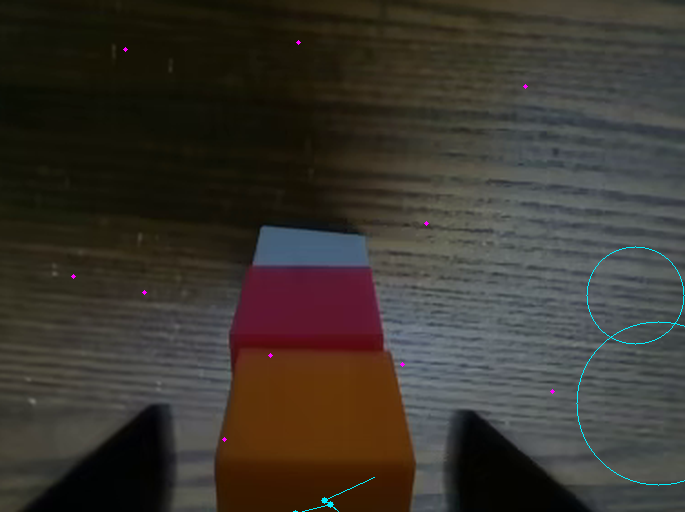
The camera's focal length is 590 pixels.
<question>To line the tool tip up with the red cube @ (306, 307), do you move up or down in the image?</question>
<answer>up</answer>
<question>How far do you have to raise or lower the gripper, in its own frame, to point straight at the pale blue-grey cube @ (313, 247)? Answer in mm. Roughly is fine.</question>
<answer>up: 8mm</answer>
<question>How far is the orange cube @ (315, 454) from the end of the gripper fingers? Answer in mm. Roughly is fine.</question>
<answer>22mm</answer>
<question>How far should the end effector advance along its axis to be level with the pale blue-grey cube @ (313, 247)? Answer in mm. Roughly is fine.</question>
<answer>52mm</answer>
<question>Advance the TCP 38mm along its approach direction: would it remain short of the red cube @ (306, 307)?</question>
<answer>no</answer>
